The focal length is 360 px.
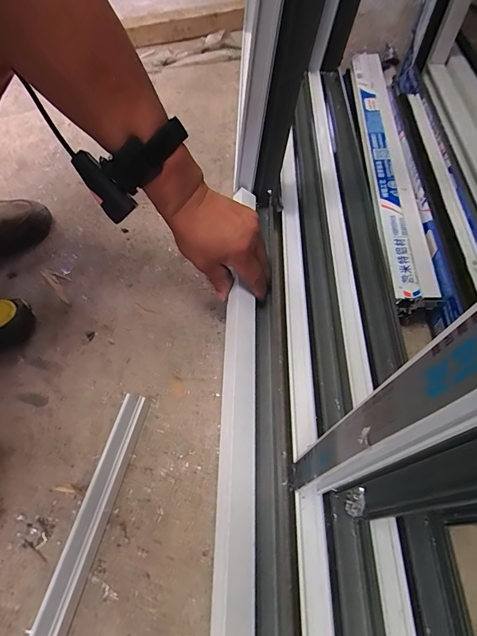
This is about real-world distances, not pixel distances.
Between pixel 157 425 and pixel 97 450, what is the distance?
67 millimetres

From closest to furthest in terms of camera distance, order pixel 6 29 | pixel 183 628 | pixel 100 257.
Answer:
pixel 6 29 < pixel 183 628 < pixel 100 257

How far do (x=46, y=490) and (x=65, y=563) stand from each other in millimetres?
70

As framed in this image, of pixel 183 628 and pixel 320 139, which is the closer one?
pixel 183 628

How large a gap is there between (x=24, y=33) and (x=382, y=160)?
0.450 metres

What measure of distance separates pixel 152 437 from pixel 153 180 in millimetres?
258

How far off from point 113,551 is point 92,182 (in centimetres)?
34.5

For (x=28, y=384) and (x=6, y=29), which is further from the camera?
(x=28, y=384)

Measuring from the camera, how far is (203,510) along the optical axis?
1.140ft

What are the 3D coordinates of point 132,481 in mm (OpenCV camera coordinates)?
(-106, 162, 363)

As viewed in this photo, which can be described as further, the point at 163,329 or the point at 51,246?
the point at 51,246

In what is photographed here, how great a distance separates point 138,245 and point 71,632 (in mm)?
441

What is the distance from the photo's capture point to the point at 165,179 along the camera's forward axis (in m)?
0.332

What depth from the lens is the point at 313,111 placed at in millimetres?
658

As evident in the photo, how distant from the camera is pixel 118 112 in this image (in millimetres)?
297

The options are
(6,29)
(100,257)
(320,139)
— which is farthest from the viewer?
(320,139)

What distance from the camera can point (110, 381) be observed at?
42.4 centimetres

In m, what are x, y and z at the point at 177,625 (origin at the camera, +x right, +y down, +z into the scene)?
(-0.052, 0.258, 0.306)

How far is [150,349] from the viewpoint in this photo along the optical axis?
0.440 m

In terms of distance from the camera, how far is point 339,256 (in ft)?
1.413

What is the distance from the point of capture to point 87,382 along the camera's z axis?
16.72 inches

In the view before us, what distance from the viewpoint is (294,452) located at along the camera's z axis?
0.334 m

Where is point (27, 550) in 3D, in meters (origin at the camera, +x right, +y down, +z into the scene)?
(-0.198, 0.218, 0.341)
